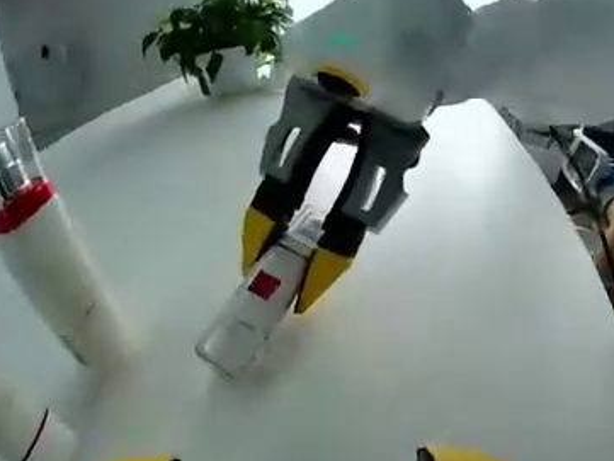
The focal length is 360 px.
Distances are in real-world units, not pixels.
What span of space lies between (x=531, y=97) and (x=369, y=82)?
13.5 centimetres

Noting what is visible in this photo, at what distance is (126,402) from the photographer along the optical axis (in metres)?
0.179

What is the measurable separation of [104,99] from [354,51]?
9.550 ft

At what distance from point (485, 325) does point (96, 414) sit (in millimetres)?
252

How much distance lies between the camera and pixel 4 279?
30.7cm

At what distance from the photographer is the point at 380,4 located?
127 mm

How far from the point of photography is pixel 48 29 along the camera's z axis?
2006 mm

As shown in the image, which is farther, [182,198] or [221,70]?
[221,70]

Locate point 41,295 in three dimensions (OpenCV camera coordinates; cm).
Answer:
(-14.5, 2.9, 15.5)

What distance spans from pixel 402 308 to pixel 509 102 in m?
0.162

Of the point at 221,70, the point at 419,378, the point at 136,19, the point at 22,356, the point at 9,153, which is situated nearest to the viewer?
the point at 9,153

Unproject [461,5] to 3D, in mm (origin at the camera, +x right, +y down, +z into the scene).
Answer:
(64, -97, 119)

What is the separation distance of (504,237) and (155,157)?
49.7cm

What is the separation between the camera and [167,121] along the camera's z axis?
2.400 feet

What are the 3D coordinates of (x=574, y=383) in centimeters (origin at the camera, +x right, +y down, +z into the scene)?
(16.2, 8.3, 15.7)

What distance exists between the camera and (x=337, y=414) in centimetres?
16.6

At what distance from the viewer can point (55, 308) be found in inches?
6.35

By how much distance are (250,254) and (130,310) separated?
11.2 cm

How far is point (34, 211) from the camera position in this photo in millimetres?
141

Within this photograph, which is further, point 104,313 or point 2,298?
point 2,298

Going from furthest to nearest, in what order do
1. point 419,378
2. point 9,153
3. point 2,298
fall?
point 2,298 > point 419,378 > point 9,153

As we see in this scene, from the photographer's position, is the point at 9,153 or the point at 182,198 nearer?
the point at 9,153

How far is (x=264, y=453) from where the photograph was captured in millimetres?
151
